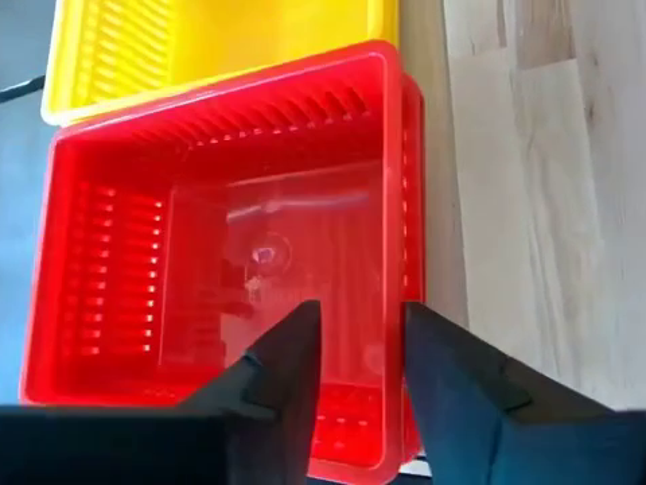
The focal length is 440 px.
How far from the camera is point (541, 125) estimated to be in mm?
311

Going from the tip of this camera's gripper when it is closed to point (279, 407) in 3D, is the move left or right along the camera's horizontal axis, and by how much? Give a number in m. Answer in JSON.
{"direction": "left", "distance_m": 0.017}

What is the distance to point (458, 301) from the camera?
0.318 meters

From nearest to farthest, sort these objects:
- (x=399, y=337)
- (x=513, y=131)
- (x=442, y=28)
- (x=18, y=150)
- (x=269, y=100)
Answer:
(x=399, y=337)
(x=269, y=100)
(x=513, y=131)
(x=442, y=28)
(x=18, y=150)

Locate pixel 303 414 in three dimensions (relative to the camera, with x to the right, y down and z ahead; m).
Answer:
(-0.003, 0.029, 0.072)

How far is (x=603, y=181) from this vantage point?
0.949ft

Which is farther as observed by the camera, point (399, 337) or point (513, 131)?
point (513, 131)

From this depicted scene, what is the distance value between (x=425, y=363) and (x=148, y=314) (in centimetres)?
18.0

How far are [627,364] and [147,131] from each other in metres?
0.308

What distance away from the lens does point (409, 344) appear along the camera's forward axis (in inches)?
3.71

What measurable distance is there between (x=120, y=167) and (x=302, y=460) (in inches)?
7.33

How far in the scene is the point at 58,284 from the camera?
19.0cm

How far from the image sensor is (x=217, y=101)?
0.546 feet

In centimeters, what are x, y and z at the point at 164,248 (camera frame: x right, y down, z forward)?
(-8.5, 0.3, 23.7)

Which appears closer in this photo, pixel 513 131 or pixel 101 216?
pixel 101 216

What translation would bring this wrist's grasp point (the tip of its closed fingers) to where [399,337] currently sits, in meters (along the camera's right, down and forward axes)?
(0.009, 0.006, 0.008)

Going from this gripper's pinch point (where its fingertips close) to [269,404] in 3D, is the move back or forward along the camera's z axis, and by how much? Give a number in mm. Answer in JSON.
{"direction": "back", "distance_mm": 51}

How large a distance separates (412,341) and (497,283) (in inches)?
9.49

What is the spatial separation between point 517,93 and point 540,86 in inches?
0.62

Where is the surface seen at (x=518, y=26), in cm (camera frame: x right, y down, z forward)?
(14.9, -16.4, 32.9)

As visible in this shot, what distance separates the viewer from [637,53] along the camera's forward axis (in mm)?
292

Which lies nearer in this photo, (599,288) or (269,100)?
(269,100)

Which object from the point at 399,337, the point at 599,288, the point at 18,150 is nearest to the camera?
the point at 399,337

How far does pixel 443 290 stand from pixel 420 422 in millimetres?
243

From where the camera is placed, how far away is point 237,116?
175 millimetres

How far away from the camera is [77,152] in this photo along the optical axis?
20.0cm

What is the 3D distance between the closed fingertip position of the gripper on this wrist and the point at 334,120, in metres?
0.094
